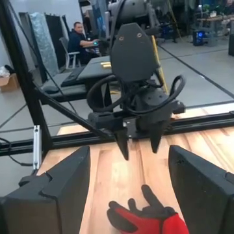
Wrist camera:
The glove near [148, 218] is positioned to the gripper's right.
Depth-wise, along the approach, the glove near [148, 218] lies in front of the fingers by 0.200 m.
